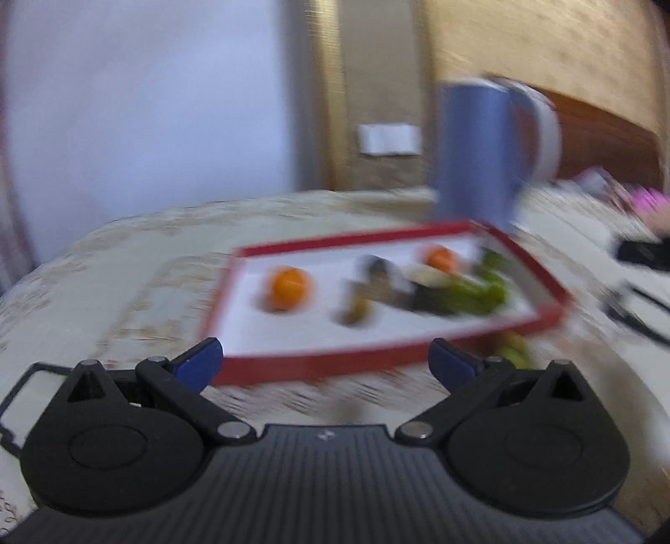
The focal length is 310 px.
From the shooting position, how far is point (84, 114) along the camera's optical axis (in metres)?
0.745

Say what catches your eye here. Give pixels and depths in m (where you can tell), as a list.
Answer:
- tray (377, 364): 0.210 m
- green fruit (513, 354)

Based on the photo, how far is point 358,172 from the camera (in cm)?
93.2

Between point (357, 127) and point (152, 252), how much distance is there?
681mm

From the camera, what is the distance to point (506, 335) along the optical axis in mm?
204

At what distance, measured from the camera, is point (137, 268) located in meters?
0.426

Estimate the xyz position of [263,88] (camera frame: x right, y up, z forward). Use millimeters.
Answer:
(-194, 552, 855)

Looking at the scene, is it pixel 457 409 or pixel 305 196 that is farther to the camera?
pixel 305 196

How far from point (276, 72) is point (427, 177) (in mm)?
604

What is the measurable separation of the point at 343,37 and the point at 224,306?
0.868 metres

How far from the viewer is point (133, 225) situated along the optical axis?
0.632 metres

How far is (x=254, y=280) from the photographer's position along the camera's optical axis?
359 mm

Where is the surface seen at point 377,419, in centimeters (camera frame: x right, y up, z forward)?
(3.4, -10.1, 18.3)

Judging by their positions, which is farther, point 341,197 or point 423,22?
point 423,22

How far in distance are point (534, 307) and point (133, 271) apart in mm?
529

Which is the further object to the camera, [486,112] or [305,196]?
[305,196]

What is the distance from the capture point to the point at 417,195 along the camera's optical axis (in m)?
0.646

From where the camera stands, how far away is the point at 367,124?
875mm
